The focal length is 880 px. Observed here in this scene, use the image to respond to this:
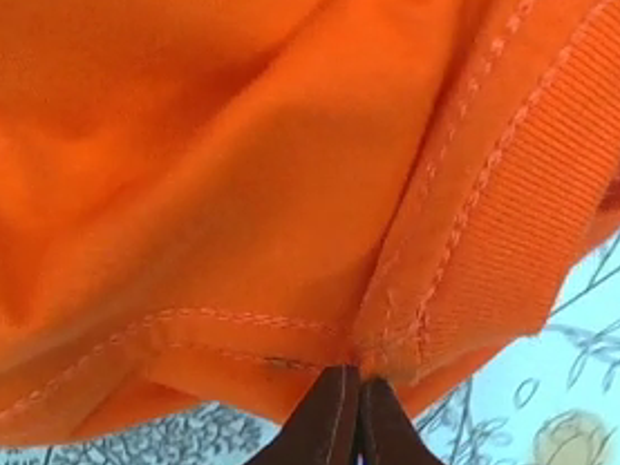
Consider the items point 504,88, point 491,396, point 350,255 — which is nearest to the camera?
point 504,88

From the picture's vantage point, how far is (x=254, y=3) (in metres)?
0.140

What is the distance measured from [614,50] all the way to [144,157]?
77 mm

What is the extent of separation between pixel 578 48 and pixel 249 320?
71 mm

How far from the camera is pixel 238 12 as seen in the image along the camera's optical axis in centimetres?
14.0

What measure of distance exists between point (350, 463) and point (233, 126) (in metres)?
0.058

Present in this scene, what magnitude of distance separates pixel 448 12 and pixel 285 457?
0.235ft

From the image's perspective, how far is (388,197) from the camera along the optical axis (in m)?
0.144

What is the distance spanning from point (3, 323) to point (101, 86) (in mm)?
42

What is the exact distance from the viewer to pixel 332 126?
13.7cm

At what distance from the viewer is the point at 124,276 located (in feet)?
0.478

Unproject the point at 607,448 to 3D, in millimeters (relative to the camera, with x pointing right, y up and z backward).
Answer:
(68, -49, -194)

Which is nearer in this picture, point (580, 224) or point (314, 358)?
point (580, 224)

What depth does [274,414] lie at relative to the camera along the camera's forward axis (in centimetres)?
16.2

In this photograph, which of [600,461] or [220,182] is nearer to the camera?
[220,182]

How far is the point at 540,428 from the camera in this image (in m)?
0.190

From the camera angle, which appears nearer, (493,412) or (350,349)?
(350,349)

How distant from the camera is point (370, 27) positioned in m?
0.136

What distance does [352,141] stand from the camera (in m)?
0.139

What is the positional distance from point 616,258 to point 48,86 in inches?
4.41

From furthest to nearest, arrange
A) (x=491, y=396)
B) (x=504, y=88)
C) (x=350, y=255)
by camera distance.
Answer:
1. (x=491, y=396)
2. (x=350, y=255)
3. (x=504, y=88)

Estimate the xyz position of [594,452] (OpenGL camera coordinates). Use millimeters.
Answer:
(65, -50, -194)

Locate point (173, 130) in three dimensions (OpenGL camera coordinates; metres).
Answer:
(-0.023, 0.017, -0.150)
